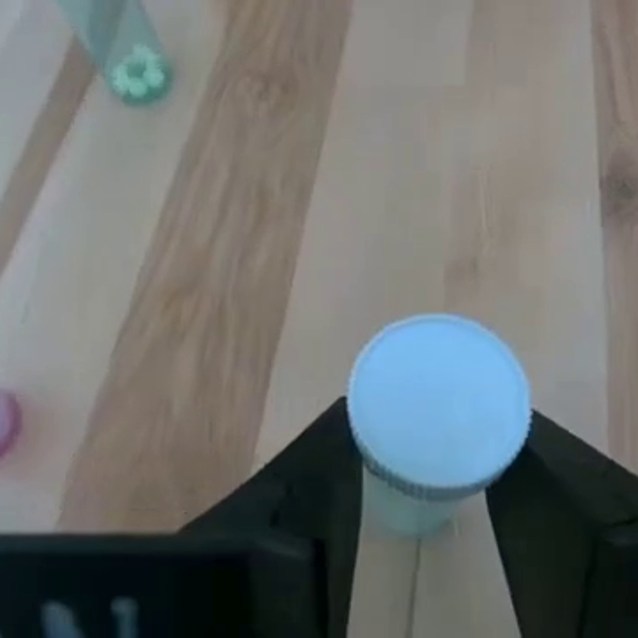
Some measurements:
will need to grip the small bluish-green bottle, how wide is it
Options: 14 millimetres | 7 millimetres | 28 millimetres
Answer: 28 millimetres
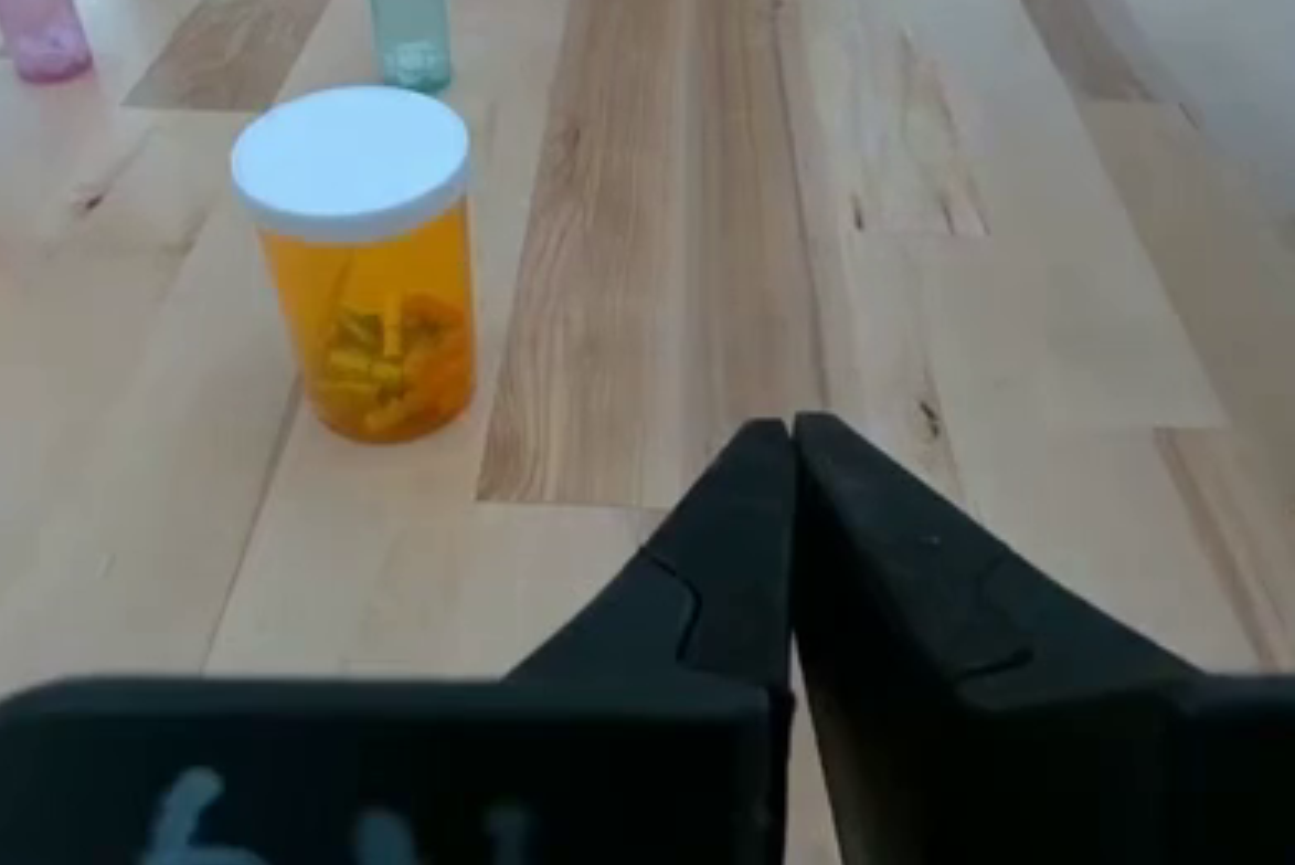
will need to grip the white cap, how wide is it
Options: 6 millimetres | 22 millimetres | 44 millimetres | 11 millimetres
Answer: 44 millimetres
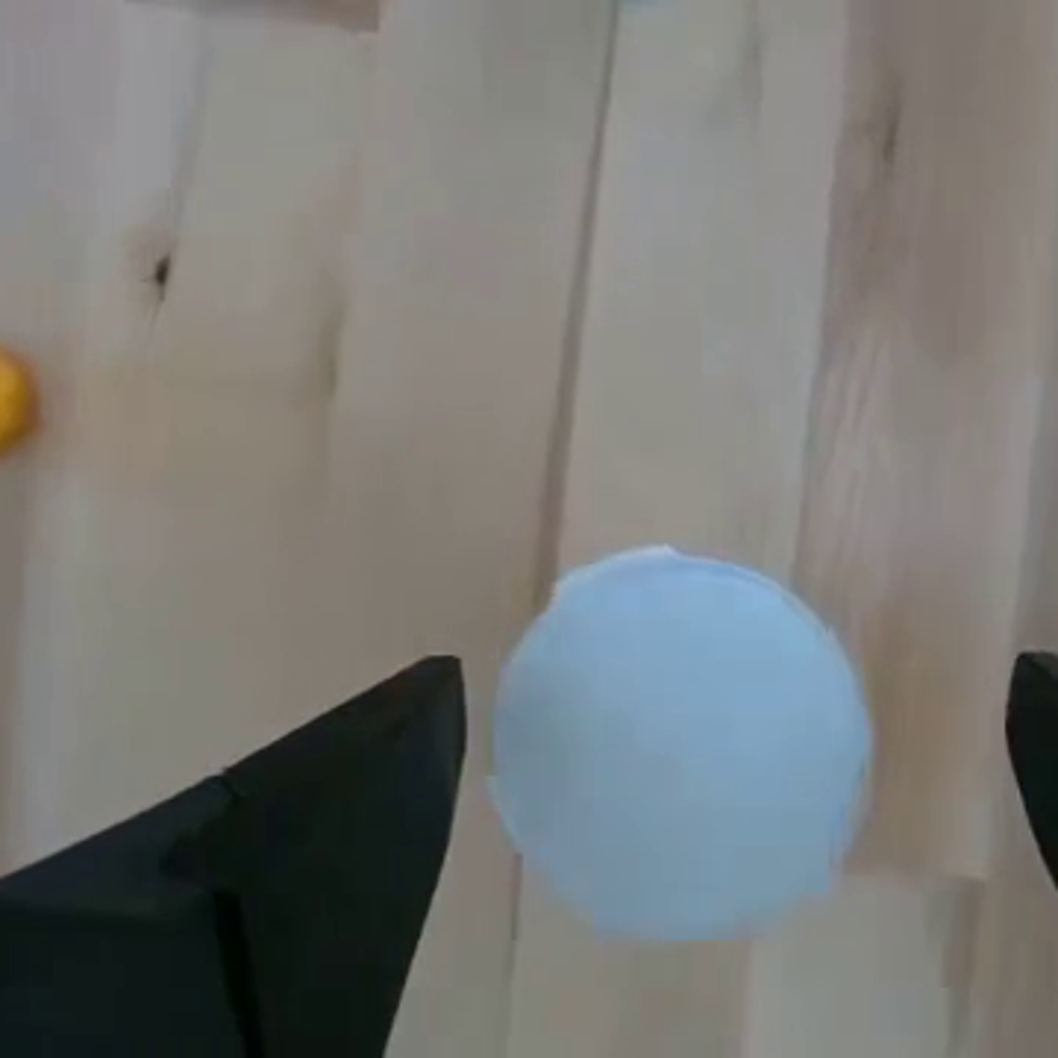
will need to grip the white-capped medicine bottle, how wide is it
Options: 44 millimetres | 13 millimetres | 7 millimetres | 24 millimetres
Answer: 44 millimetres
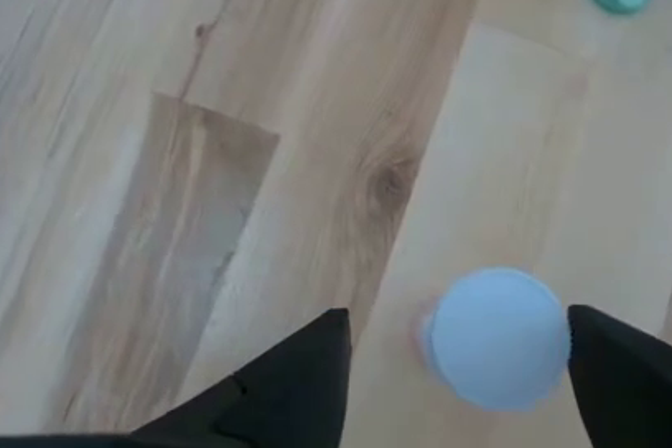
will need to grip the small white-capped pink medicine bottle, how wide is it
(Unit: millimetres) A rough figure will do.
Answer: 27 millimetres
